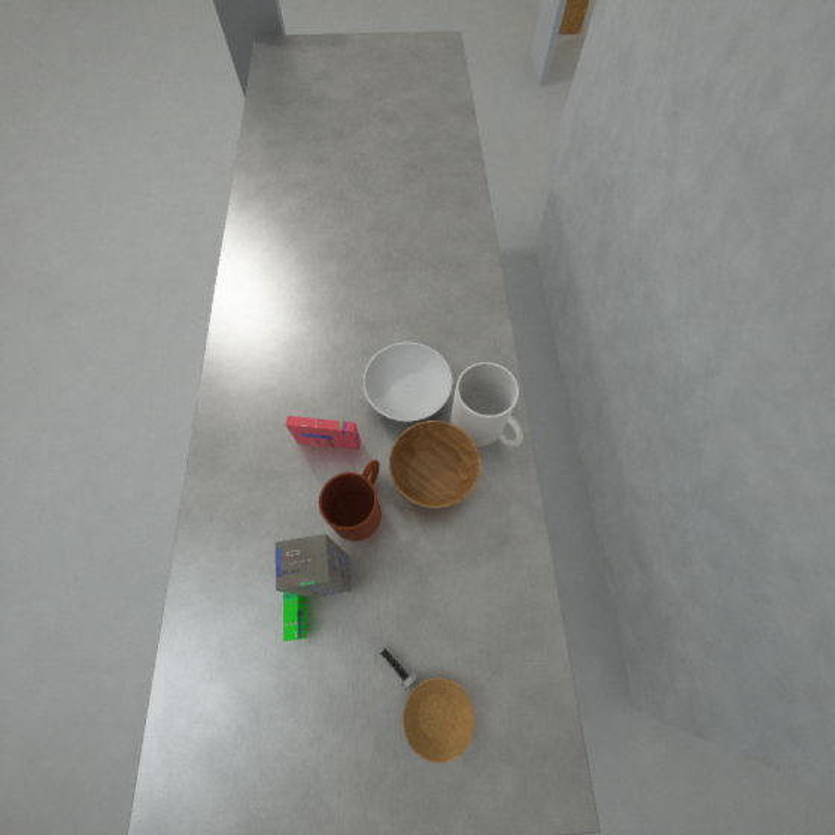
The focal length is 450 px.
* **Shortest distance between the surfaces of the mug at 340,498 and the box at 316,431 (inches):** 1.8 inches
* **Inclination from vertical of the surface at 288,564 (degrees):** 90 deg
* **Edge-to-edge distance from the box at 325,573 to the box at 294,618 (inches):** 0.4 inches
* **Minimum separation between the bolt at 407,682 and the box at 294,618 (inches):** 3.9 inches
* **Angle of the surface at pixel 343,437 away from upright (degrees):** 1 deg
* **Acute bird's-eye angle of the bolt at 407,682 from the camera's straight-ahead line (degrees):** 46 deg
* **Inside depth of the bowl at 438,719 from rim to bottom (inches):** 0.7 inches
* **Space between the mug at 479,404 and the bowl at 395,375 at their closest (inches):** 0.4 inches
